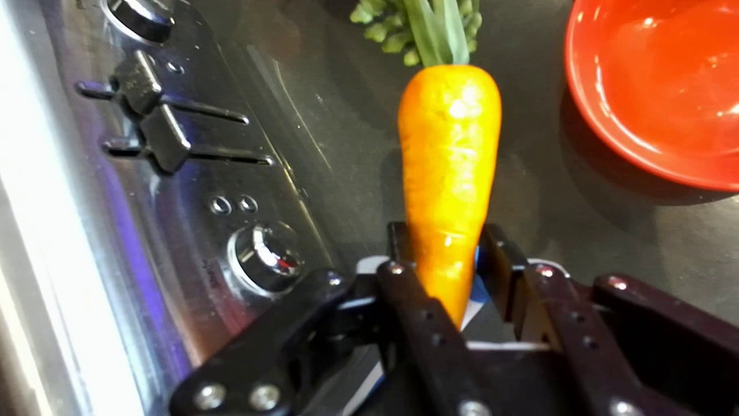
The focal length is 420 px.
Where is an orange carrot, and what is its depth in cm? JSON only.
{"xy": [450, 101], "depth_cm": 15.4}
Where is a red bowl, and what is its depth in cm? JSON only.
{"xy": [650, 48], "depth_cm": 23.2}
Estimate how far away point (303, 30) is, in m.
0.326
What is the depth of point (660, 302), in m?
0.112
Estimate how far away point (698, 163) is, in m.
0.216
